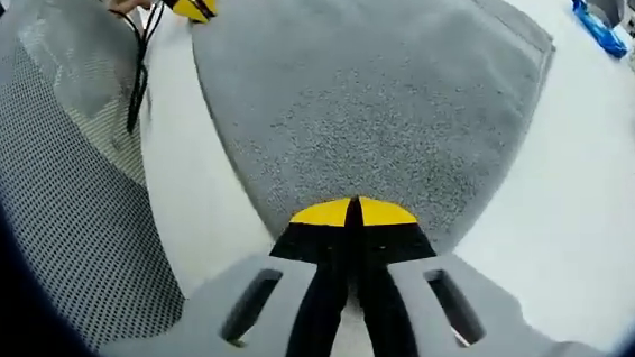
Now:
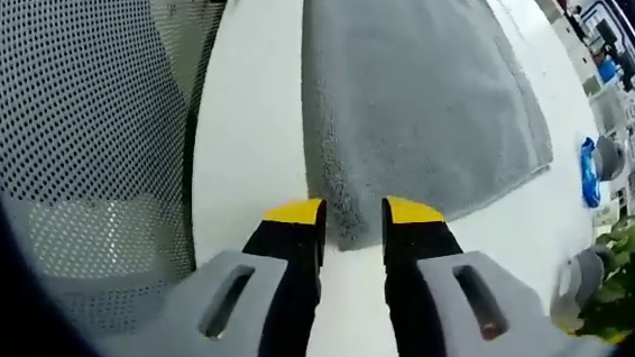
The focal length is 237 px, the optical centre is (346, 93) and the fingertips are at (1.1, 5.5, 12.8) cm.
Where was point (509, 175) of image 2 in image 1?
[523, 93]
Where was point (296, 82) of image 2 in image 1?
[226, 165]
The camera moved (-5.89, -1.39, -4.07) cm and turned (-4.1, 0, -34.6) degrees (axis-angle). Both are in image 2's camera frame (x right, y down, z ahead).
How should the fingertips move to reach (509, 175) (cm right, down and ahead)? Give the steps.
Same point in image 1: (523, 93)
Lens distortion: too large to triangulate
Depth: about 20.9 cm
Right of the camera: about 18.4 cm
Down from the camera: about 9.3 cm
Offset = (right, down, depth) - fingertips = (18.4, 9.3, 20.9) - (1.1, 5.5, 12.8) = (17.3, 3.8, 8.1) cm
Between the fingers? no
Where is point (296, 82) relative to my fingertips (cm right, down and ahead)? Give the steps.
Same point in image 1: (226, 165)
Lens distortion: too large to triangulate
Depth: about 17.3 cm
Right of the camera = (x - centre x) * depth / focal length = (296 - 346) * 17.3 / 237 = -3.6 cm
Down from the camera = (y - centre y) * depth / focal length = (82 - 93) * 17.3 / 237 = -0.8 cm
Offset = (right, down, depth) - fingertips = (-3.6, -0.8, 17.3) - (1.1, 5.5, 12.8) = (-4.7, -6.3, 4.5) cm
Between the fingers? no
